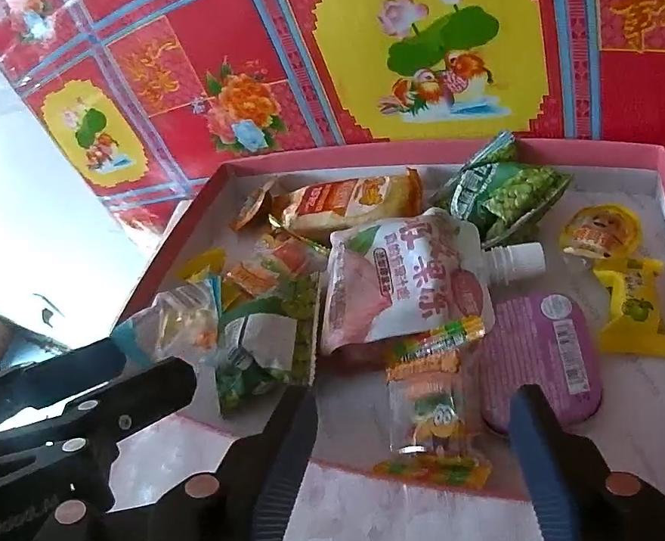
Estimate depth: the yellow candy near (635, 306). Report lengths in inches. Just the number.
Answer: 5.9
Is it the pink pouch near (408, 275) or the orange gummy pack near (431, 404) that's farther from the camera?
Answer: pink pouch
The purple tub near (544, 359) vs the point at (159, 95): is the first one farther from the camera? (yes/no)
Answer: no
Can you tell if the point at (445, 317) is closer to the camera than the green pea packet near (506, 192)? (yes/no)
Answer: yes
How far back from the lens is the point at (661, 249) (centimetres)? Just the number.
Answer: 17.8
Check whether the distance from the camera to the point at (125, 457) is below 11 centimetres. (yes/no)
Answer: no
